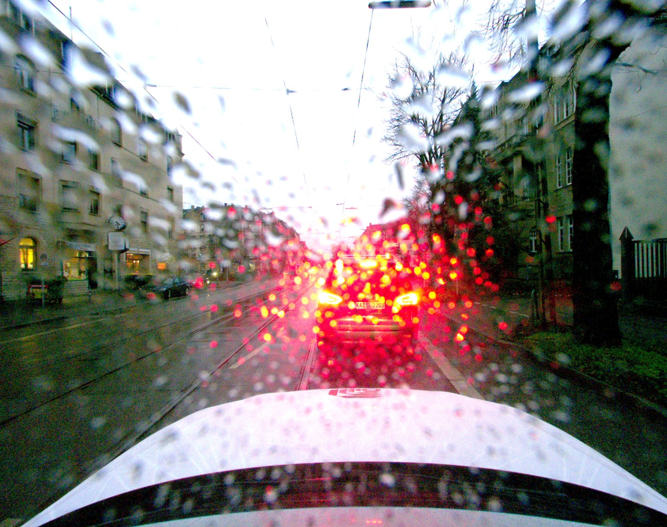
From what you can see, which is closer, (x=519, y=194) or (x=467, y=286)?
(x=467, y=286)

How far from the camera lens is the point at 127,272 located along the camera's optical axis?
1171 inches

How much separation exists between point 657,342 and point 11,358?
37.8 feet

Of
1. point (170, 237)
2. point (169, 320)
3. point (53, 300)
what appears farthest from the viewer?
point (170, 237)

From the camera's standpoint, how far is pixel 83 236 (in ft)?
75.9

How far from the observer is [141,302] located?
19.2 metres

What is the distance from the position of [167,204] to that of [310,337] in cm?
3645

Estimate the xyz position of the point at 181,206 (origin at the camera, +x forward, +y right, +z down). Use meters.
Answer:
(38.92, -17.72, -6.54)

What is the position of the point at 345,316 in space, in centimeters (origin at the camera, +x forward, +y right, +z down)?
(529, 21, 86)

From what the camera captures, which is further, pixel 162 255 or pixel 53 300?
pixel 162 255

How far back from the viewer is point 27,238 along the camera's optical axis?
19761 millimetres

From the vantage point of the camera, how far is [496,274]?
15925 millimetres

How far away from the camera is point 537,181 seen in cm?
639

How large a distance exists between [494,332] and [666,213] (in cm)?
1721

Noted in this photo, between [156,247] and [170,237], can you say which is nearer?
[156,247]

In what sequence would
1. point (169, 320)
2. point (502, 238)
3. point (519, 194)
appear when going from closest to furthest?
point (169, 320) < point (502, 238) < point (519, 194)

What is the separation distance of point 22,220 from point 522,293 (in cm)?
2739

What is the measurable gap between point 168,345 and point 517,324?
27.5ft

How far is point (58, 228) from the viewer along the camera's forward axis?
21453 mm

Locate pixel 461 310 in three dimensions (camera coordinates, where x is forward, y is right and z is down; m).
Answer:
(11.14, 4.59, 1.66)

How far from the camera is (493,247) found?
51.9 feet

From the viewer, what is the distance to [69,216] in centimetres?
2183

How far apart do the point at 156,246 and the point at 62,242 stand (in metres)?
12.1
